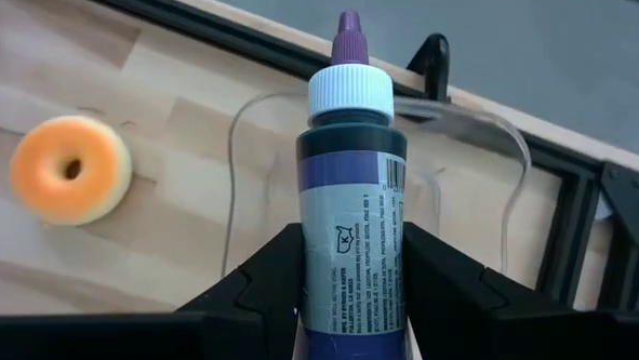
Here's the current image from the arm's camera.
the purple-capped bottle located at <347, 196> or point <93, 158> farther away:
point <93, 158>
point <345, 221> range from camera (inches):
3.5
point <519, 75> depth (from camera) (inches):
37.8
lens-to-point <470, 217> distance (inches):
11.8
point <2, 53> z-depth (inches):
11.8
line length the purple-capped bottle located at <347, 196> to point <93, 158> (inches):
9.7
